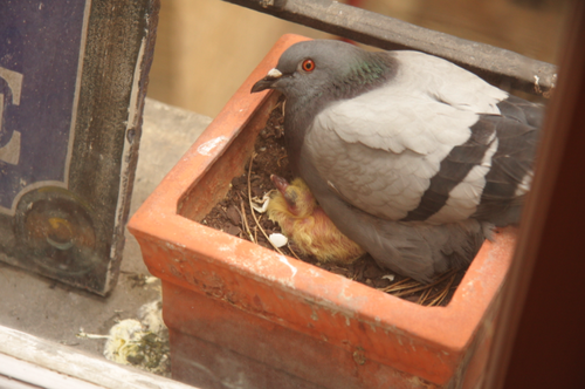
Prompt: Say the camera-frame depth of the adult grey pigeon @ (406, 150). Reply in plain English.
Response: I'd say 29.6 inches.

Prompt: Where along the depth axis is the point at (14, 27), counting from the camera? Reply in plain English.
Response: It's 33.1 inches away.

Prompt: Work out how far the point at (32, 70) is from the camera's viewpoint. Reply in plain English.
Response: 33.4 inches or so.

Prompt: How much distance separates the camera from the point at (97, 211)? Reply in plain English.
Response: Depth: 34.6 inches.

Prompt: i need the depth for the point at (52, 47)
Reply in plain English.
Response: Roughly 32.9 inches.

